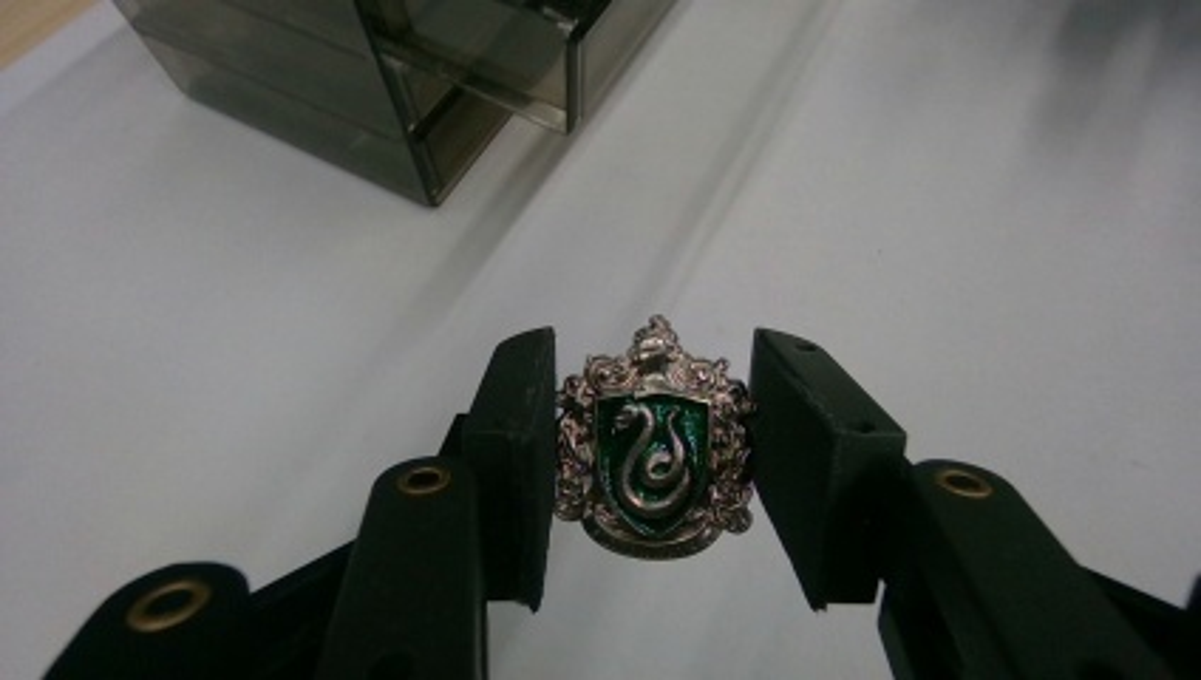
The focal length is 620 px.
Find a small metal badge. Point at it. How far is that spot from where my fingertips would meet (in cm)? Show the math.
Where the fingertips would meet: at (653, 381), depth ≈ 11.4 cm
Small metal badge: at (652, 483), depth ≈ 8.6 cm
Ahead = object depth - fingertip depth = 8.6 - 11.4 = -2.8 cm
Right of the fingertips ≈ -0.2 cm
Down from the fingertips ≈ 1.2 cm
Total distance = sqrt(ahead^2 + right^2 + down^2) = sqrt((-2.8)^2 + (-0.2)^2 + 1.2^2) = 3.1 cm
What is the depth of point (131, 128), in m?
0.260
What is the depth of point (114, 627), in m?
0.052
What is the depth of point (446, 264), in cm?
23.3
